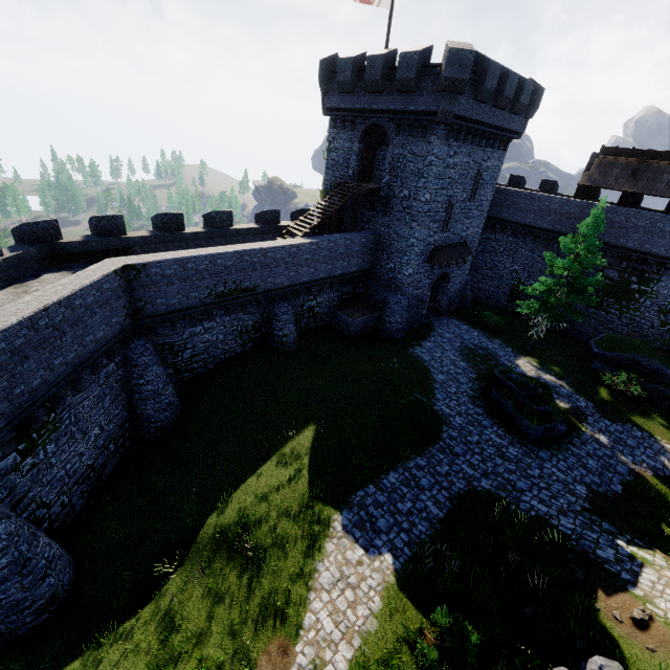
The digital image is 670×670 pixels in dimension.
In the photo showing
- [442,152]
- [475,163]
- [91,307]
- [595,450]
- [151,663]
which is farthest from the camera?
[475,163]

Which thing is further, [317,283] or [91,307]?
[317,283]

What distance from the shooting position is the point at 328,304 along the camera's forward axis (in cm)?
2473

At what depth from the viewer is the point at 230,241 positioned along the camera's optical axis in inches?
833

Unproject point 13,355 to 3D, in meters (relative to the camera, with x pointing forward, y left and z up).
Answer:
(9.63, 9.26, -0.59)

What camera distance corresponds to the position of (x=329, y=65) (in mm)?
23109

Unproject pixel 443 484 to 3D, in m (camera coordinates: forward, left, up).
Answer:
(14.13, -4.57, -6.29)

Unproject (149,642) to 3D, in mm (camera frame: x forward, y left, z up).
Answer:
(10086, 5595, -9251)

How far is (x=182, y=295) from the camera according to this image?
1641 centimetres

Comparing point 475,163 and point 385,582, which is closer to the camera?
point 385,582

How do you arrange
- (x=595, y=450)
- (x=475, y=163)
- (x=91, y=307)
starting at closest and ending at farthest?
1. (x=91, y=307)
2. (x=595, y=450)
3. (x=475, y=163)

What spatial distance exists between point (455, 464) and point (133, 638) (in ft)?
43.0

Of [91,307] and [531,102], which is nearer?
[91,307]

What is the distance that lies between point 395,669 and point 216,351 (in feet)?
52.5

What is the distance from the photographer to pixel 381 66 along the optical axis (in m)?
19.9

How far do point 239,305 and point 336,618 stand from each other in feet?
49.2

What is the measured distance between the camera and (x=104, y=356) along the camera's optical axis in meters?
14.3

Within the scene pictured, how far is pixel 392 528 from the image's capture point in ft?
40.2

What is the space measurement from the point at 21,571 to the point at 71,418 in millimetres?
4869

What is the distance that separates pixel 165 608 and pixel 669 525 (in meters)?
19.3

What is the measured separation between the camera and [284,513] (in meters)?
12.7

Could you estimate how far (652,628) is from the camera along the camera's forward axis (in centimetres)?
857

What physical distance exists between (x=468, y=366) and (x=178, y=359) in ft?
59.4
